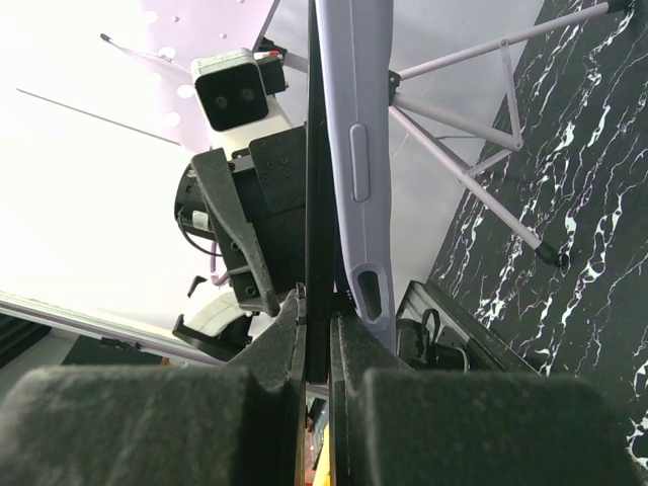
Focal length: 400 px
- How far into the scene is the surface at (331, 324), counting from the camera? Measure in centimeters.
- 10.9 centimeters
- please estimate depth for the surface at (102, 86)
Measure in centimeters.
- 47.0 centimeters
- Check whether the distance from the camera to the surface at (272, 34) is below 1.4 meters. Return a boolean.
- true
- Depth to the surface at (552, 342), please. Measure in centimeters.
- 45.1 centimeters
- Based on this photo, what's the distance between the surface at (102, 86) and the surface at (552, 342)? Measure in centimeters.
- 60.8 centimeters
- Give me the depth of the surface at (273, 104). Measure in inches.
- 10.6 inches
